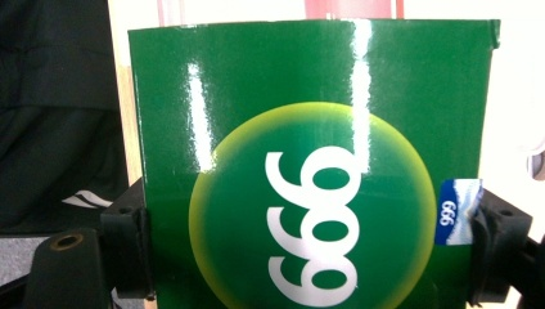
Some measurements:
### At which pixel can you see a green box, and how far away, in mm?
309,187, 63 millimetres

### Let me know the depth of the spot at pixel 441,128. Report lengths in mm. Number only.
61

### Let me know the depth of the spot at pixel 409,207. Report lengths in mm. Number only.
65

